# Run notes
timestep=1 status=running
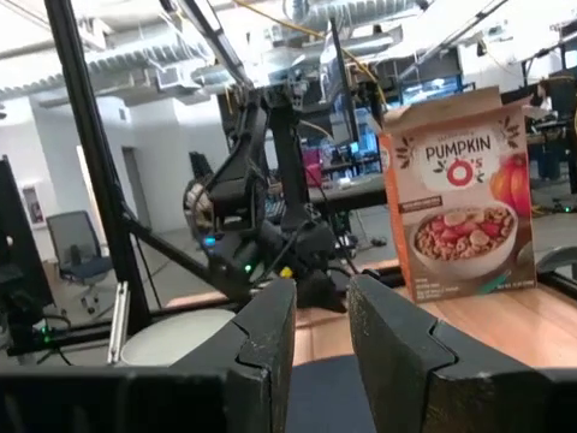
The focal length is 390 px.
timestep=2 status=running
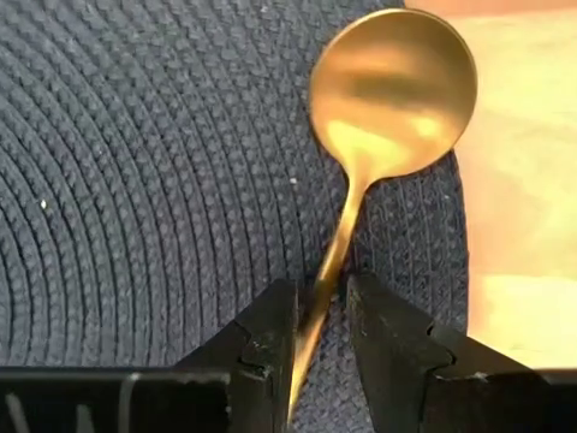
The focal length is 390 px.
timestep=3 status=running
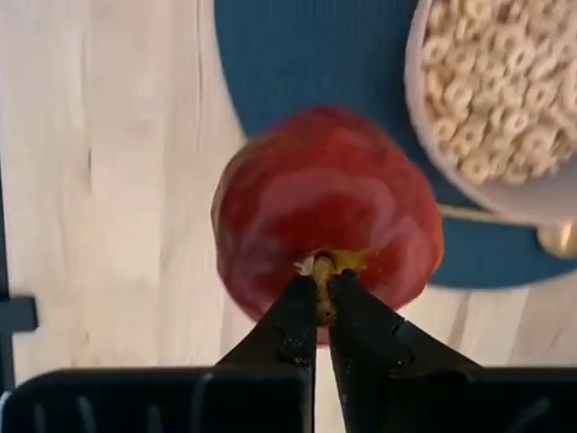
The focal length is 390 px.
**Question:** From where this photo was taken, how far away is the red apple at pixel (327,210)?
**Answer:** Approx. 10.5cm.

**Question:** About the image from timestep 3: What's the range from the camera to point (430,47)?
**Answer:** Approx. 20.8cm.

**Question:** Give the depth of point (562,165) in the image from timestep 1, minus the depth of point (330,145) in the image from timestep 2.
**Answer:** 431.7cm.

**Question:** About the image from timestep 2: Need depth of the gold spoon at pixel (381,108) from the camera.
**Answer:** Approx. 10.3cm.

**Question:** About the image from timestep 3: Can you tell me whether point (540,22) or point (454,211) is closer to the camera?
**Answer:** Point (540,22).

